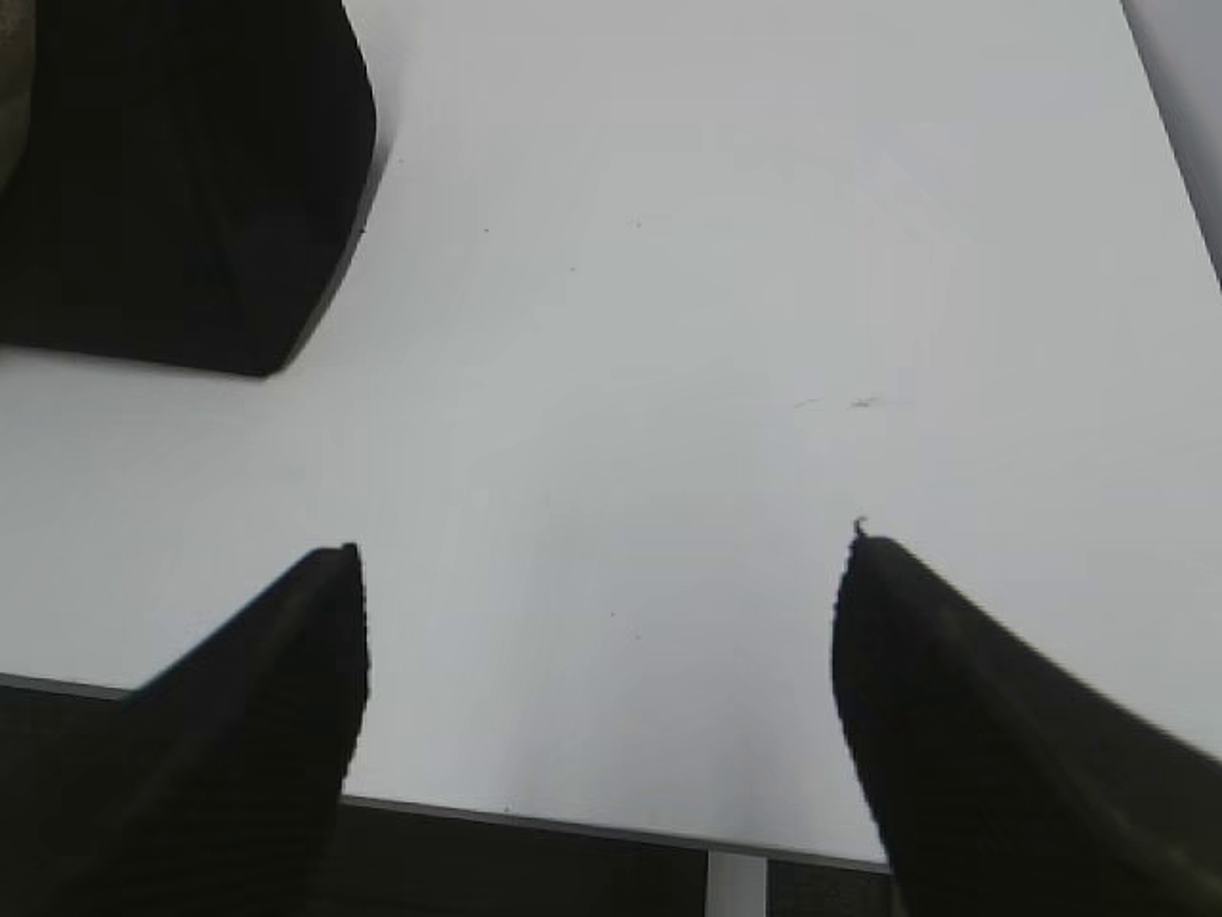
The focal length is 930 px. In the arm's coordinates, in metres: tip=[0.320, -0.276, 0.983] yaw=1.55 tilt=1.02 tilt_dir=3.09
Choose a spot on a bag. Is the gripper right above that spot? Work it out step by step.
Bag: at (184, 172)
Where the gripper would land: (560, 877)
Error right in the picture ≈ -0.128 m
Error up in the picture ≈ 0.192 m
Picture right, in the arm's axes = (cos(yaw), sin(yaw)) = (cos(1.55), sin(1.55)) = (0.021, 1.000)
Picture up, in the arm's axes = (-sin(yaw), cos(yaw)) = (-1.000, 0.021)
Move = error right × picture right + error up × picture up = -0.128 × (0.021, 1.000) + 0.192 × (-1.000, 0.021) = (-0.195, -0.124) m
Goal = tip + move = (0.320, -0.276) + (-0.195, -0.124) = (0.125, -0.400) m
Distance to move = √((-0.195)² + (-0.124)²) = 0.231 m
Lined up (within 0.02 m)? 0.231 ≥ 0.02, so no
